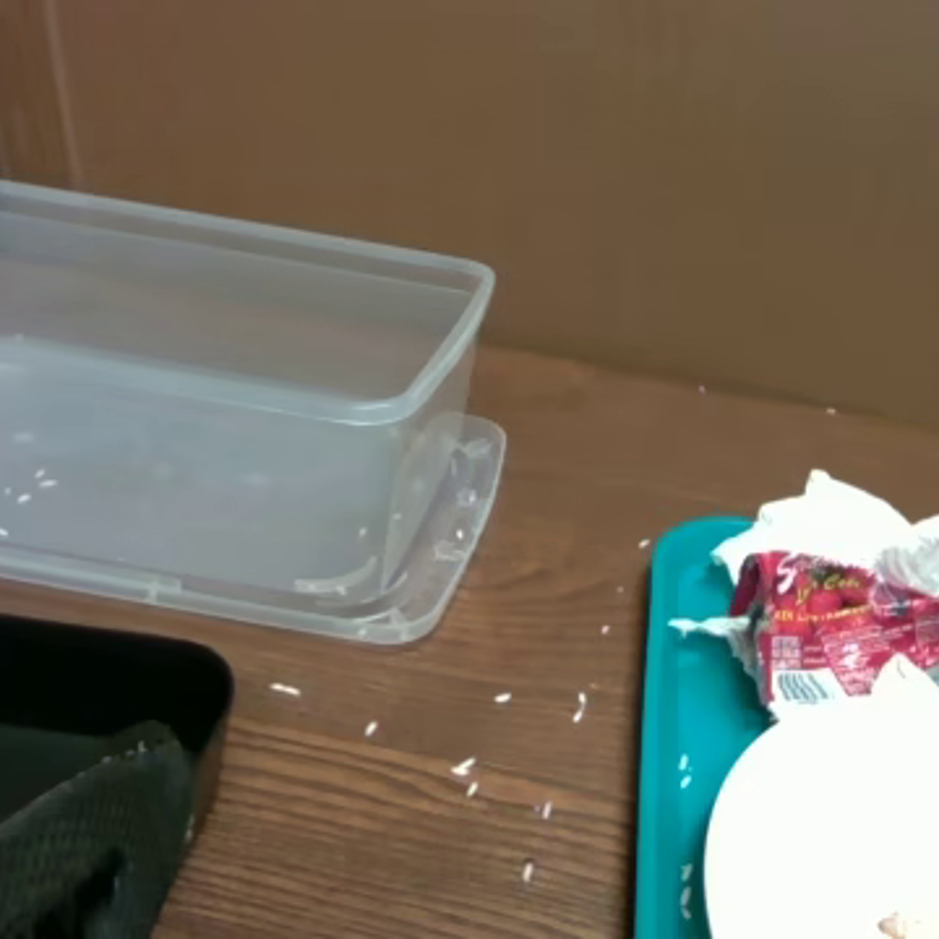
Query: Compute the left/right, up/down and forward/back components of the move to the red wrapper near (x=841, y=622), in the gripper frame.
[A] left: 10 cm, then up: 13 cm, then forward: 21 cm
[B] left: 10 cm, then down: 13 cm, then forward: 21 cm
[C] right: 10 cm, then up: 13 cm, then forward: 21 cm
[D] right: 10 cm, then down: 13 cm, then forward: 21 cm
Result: D
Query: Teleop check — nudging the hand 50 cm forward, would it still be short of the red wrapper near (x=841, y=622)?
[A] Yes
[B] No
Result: B
